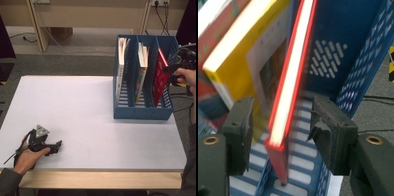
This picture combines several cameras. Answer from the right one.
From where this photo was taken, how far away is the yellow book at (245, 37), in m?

0.164 m

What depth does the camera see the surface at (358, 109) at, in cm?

111.6 cm

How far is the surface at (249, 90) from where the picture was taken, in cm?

21.4 cm

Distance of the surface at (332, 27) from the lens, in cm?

26.1 cm

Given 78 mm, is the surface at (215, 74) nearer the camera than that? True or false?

false

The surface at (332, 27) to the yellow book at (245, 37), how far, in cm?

14.4 cm

